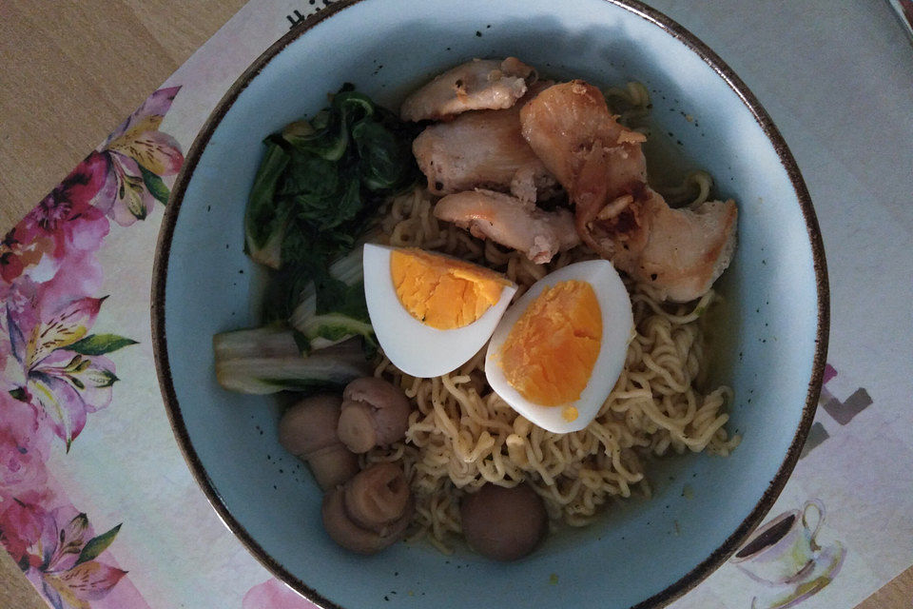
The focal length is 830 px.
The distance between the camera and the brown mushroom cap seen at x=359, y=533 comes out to 26.0 cm.
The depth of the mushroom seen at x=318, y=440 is 26.7 cm.
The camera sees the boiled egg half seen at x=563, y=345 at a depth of 24.8 cm.
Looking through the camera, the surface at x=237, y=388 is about 26.2 cm away.
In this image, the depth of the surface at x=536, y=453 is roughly 26.5 cm.
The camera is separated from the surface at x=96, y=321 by 30.1 cm.
